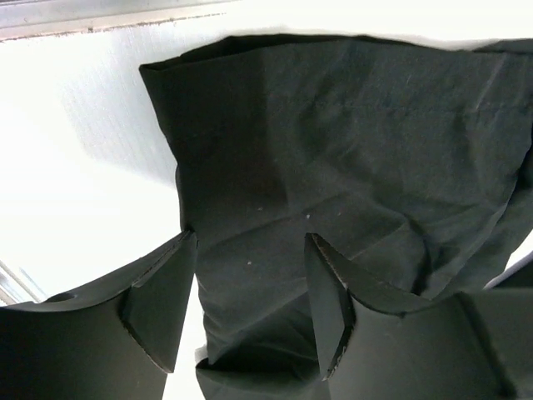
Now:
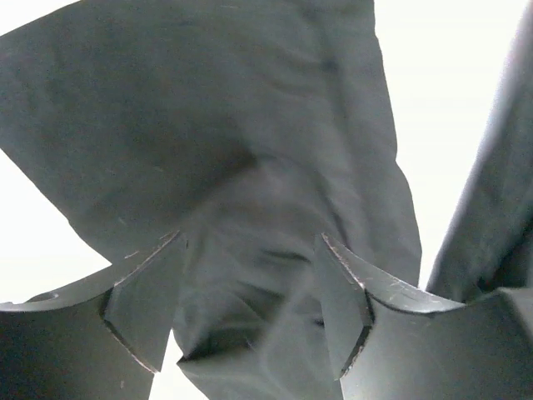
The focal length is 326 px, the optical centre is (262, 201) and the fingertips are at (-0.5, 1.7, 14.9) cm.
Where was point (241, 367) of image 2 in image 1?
[281, 391]
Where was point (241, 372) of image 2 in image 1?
[276, 393]
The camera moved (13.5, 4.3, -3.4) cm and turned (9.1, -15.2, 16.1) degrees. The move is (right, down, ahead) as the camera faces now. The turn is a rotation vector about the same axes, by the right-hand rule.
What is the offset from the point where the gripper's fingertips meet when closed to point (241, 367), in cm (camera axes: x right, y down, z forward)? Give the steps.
Same point in image 1: (281, 391)
Lens distortion: small
Without the rotation = (281, 391) rotated by (-9.1, 15.2, -16.1) degrees = (451, 458)
Parallax in x = 451 − 241 = 210 px
Pixels from centre = 451 − 262 = 189 px
Depth = (focal length × move right − pixels from centre × move ahead) ÷ parallax = (326 × 13.5 − 189 × (-3.4)) ÷ 210 = (4401 − (-642.6)) ÷ 210 = 5043.6 ÷ 210 = 24.0 cm
Right of the camera ≈ -1.5 cm
Down from the camera ≈ 12.4 cm
From the fingertips = (right, down, depth) − fingertips = (-1.5, 12.4, 24.0) − (-0.5, 1.7, 14.9) = (-1.0, 10.7, 9.1) cm
Would the fingertips close on that exact spot? no
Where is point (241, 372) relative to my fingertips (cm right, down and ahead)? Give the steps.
Same point in image 1: (276, 393)
Lens distortion: small
Without the rotation = (276, 393) rotated by (-9.1, 15.2, -16.1) degrees = (446, 462)
Parallax in x = 446 − 241 = 205 px
Pixels from centre = 446 − 262 = 184 px
Depth = (focal length × move right − pixels from centre × move ahead) ÷ parallax = (326 × 13.5 − 184 × (-3.4)) ÷ 205 = (4401 − (-625.6)) ÷ 205 = 5026.6 ÷ 205 = 24.5 cm
Right of the camera ≈ -1.6 cm
Down from the camera ≈ 13.0 cm
From the fingertips = (right, down, depth) − fingertips = (-1.6, 13.0, 24.5) − (-0.5, 1.7, 14.9) = (-1.1, 11.3, 9.6) cm
Would the fingertips close on that exact spot? no
